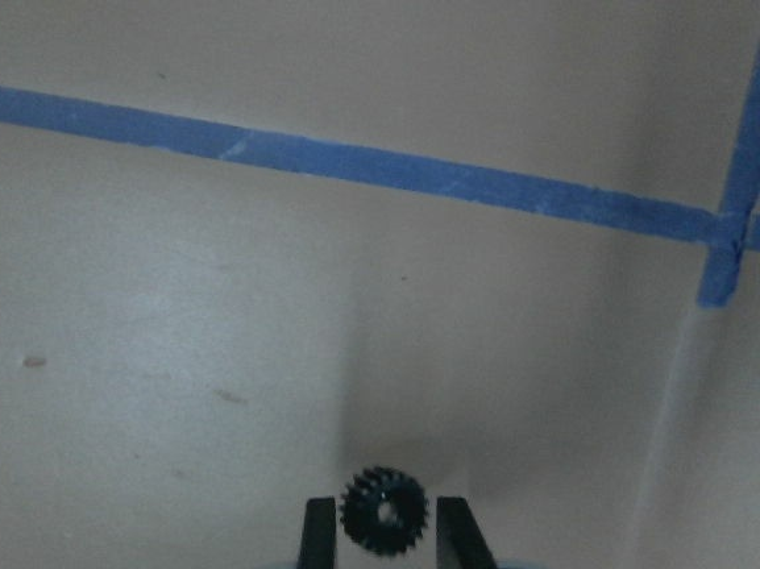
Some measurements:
1. Please report the distance between the lens and the small black gear. Answer in centimetres. Number only.
17.3
